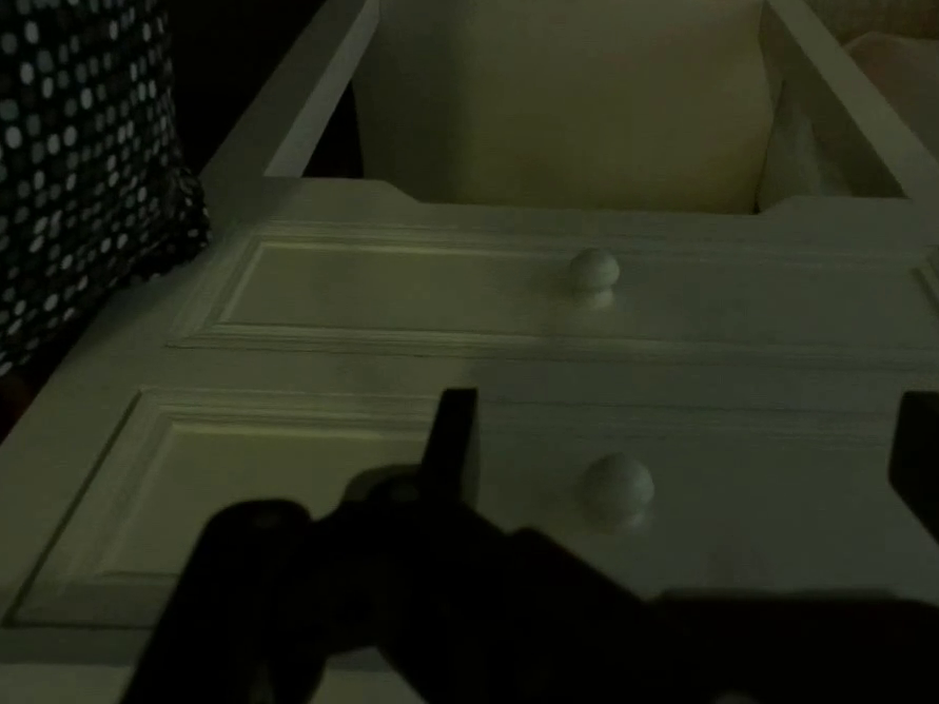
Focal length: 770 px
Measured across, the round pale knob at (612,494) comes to 20 millimetres.
